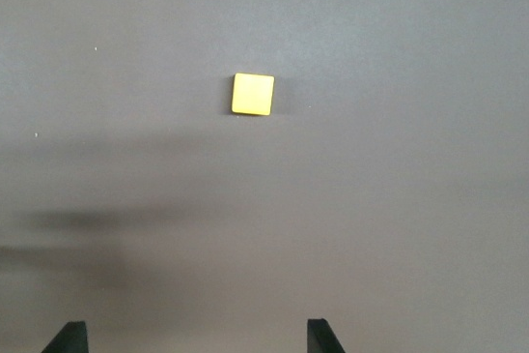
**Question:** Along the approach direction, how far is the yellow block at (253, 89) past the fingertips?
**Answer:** 35.4 centimeters.

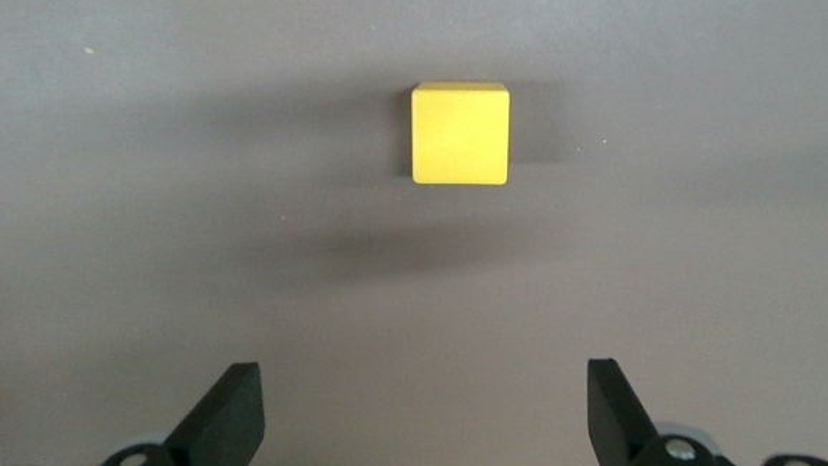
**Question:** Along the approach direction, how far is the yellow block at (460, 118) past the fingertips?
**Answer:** 14.7 centimeters.

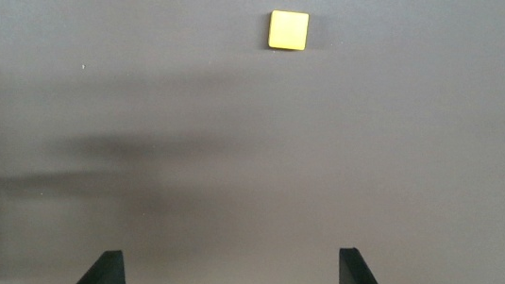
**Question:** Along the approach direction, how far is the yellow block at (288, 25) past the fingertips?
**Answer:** 37.6 centimeters.

